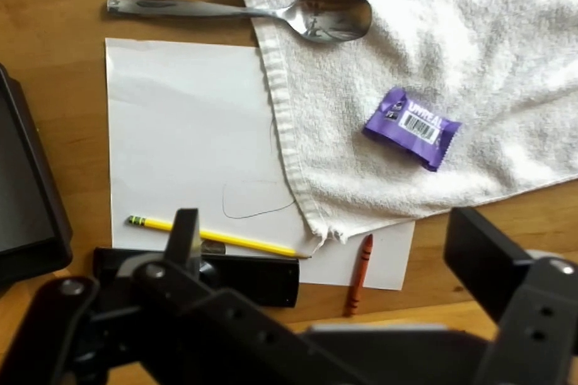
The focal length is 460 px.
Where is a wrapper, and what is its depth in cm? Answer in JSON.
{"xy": [413, 128], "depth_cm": 37.6}
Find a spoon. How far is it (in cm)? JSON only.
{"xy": [300, 16], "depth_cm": 36.2}
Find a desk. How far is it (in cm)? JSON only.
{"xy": [22, 12], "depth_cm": 37.4}
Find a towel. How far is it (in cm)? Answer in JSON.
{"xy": [470, 44], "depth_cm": 36.7}
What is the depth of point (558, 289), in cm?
10.7
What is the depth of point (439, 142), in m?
0.38
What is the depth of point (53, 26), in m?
0.38
